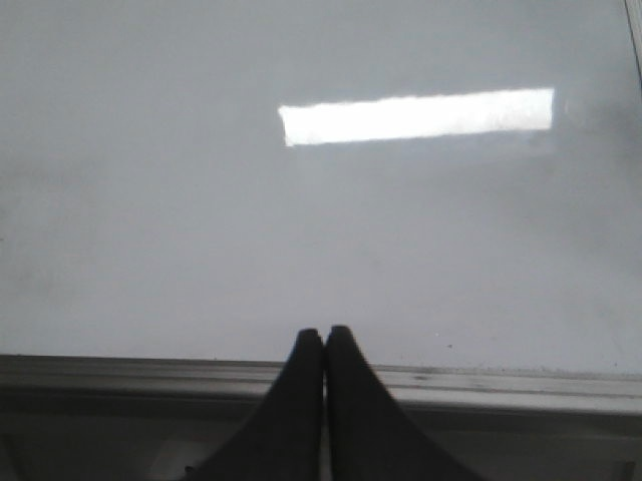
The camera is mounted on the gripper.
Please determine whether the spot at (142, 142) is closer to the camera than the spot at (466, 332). No
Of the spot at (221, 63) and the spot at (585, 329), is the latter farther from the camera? No
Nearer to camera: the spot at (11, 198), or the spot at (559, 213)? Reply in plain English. I'd say the spot at (559, 213).
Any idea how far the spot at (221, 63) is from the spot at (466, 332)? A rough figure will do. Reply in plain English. I'd say 22 cm.
